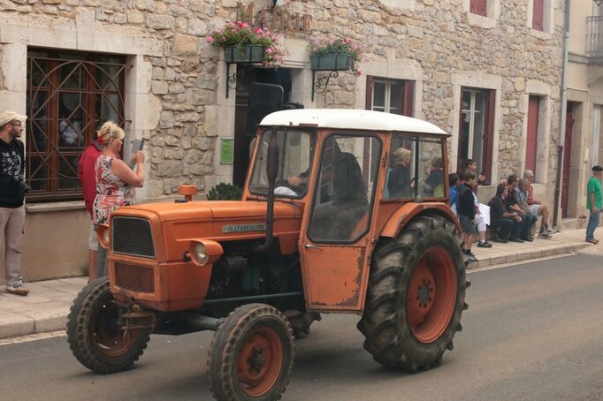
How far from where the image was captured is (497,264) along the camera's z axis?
14.9 m

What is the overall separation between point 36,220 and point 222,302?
16.5 ft

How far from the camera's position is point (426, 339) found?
23.9 feet

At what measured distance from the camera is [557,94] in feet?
70.5

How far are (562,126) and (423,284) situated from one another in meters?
15.2

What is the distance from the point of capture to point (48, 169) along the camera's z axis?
36.2ft

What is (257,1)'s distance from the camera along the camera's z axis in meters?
13.3

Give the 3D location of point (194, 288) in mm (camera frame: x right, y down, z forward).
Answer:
(-700, 573, 6172)

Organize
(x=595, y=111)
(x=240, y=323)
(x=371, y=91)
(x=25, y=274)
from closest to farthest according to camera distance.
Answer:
(x=240, y=323) < (x=25, y=274) < (x=371, y=91) < (x=595, y=111)

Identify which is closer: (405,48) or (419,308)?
(419,308)

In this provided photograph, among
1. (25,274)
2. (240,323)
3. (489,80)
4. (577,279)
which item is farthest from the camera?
(489,80)

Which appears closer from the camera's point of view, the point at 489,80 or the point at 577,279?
the point at 577,279

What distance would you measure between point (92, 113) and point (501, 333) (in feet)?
18.4

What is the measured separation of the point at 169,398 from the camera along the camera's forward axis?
20.6 ft

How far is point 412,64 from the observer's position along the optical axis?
16.6 meters

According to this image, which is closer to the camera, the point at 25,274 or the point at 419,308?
the point at 419,308

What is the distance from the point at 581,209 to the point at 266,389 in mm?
18314

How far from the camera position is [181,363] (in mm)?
7315

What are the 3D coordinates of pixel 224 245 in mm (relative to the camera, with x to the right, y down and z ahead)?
(-522, 307, 6390)

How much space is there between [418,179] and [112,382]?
2.74 meters

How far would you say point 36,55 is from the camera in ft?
35.5

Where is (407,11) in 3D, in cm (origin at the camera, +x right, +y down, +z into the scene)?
(182, -325, 1633)

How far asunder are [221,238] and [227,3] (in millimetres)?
7144
